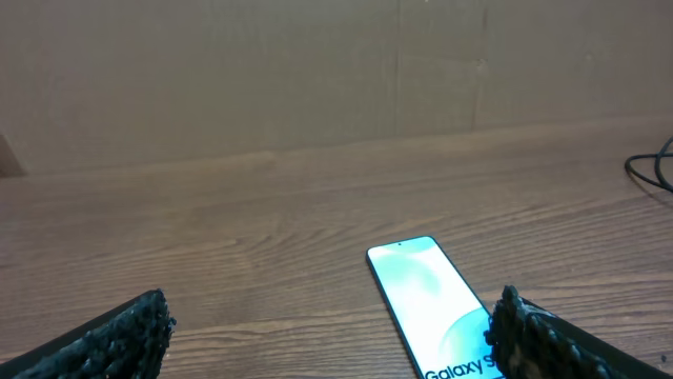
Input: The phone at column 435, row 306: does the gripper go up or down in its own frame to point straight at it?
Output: down
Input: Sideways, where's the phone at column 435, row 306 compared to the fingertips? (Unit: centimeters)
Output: right by 8.3 cm
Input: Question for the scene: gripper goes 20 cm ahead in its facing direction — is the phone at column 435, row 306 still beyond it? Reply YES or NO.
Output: NO
